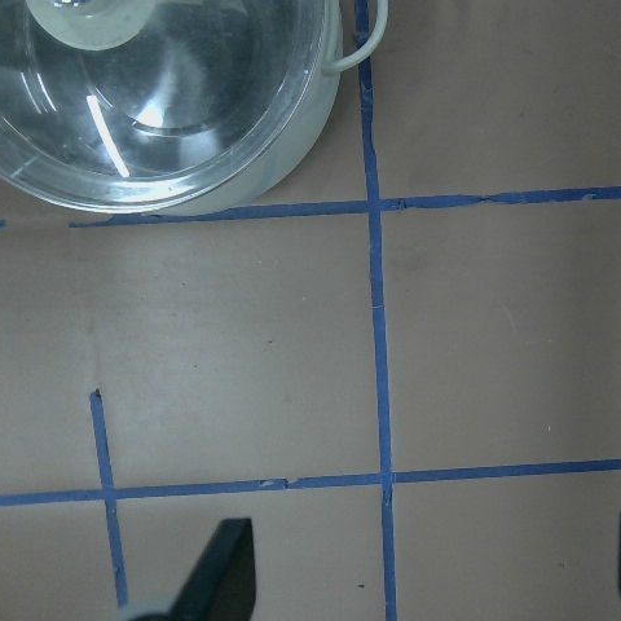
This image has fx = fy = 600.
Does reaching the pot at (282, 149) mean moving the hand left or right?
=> For the pot at (282, 149), it's left.
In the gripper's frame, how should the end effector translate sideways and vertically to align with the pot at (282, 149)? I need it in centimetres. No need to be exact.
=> It's 8 cm left and 14 cm up.
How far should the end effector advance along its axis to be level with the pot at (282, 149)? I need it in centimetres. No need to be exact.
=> I'd say 25 cm.
